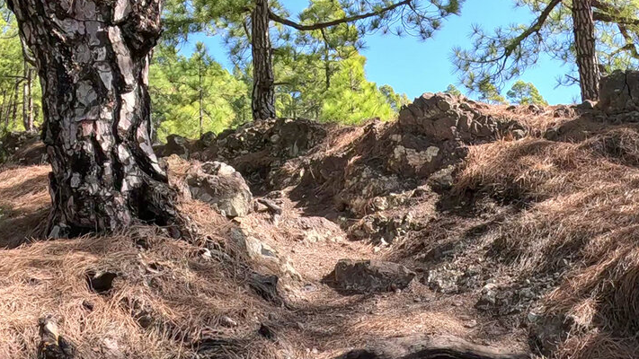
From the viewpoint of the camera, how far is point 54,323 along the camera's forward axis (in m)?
2.99

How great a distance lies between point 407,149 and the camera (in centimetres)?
559

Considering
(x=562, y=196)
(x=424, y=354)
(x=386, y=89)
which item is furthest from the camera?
(x=386, y=89)

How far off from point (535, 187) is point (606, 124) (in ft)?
3.64

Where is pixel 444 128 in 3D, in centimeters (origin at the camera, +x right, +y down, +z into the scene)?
(96, -38, 561)

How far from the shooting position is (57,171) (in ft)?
12.5

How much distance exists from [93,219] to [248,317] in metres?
0.98

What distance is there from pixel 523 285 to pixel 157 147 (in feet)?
16.9

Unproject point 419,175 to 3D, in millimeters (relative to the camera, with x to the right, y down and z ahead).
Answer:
(745, -26, 5437)

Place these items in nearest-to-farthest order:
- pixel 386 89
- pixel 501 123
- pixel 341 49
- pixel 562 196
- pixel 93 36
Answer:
pixel 93 36, pixel 562 196, pixel 501 123, pixel 341 49, pixel 386 89

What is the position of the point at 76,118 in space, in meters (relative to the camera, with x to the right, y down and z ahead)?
(-1.21, -0.30, 3.72)

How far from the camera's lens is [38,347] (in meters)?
2.90

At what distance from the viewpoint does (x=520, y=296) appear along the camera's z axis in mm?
3682

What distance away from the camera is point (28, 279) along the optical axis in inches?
127

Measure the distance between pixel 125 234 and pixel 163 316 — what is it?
0.62 m

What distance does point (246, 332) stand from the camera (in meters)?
3.27

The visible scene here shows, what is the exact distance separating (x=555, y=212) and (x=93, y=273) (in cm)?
261

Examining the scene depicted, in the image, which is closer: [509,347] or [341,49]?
[509,347]

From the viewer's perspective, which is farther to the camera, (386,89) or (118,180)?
(386,89)

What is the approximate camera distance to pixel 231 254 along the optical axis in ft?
12.7

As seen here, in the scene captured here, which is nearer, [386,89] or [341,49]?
[341,49]

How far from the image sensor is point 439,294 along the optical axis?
395 centimetres

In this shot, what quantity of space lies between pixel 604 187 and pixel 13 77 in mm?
12316
